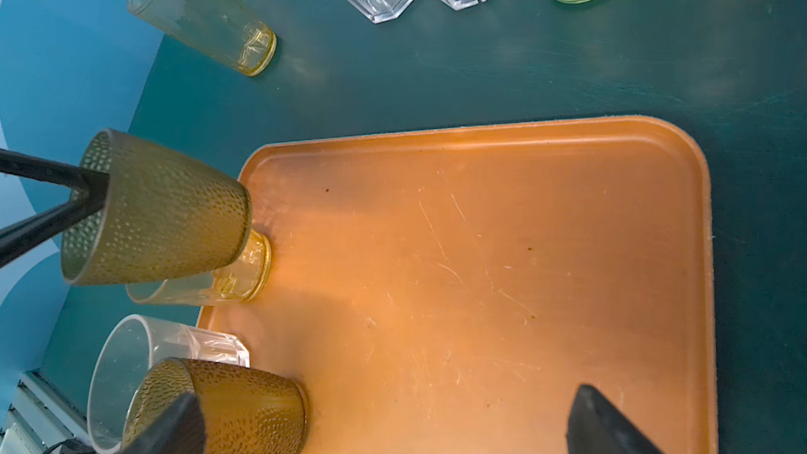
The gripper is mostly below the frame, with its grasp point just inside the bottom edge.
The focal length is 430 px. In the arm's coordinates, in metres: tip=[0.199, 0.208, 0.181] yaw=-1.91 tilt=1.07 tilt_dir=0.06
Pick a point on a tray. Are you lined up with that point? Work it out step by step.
Tray: at (488, 347)
Spot straight below the gripper: (563, 406)
Gap right in the picture ~ -0.035 m
Gap up in the picture ~ 0.029 m
Picture right, in the arm's axes = (cos(yaw), sin(yaw)) = (cos(-1.91), sin(-1.91)) = (-0.333, -0.943)
Picture up, in the arm's axes = (-sin(yaw), cos(yaw)) = (0.943, -0.333)
Move = gap right * picture right + gap up * picture up = -0.035 * (-0.333, -0.943) + 0.029 * (0.943, -0.333) = (0.039, 0.023) m
Target = tip + move = (0.199, 0.208) + (0.039, 0.023) = (0.238, 0.231) m
Length of the move = sqrt(0.039**2 + 0.023**2) = 0.045 m
Lined up (within 0.02 m)? 0.045 >= 0.02, so no
